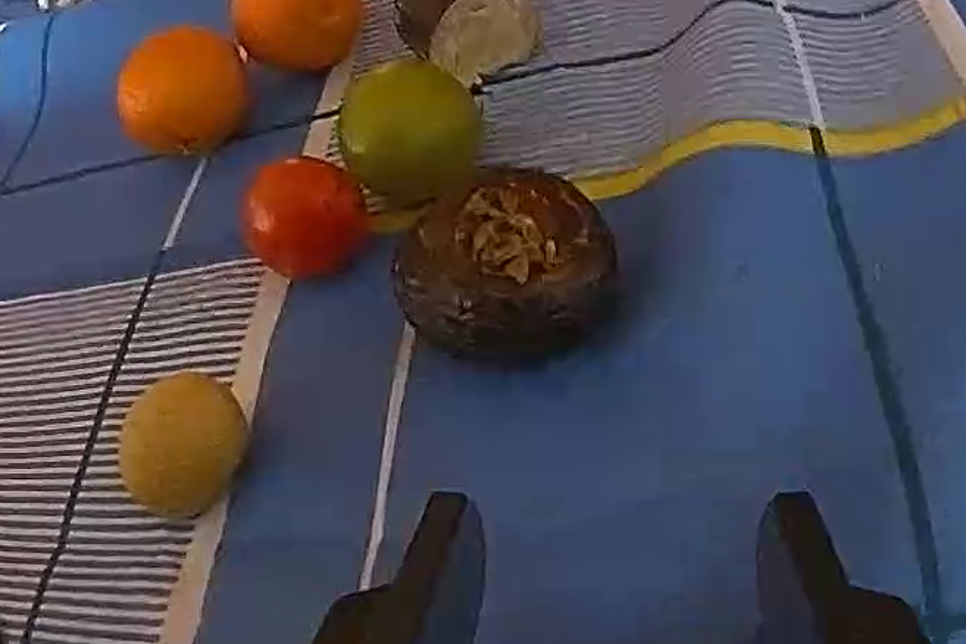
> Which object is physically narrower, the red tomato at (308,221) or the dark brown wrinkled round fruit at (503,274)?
the red tomato
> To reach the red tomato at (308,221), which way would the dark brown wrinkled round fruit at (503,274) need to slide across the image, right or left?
left
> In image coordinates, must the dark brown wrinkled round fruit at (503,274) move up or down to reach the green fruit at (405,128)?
up
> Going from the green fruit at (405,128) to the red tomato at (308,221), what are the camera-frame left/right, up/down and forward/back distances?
2.0 centimetres left, then 2.0 centimetres down, then 0.5 centimetres back
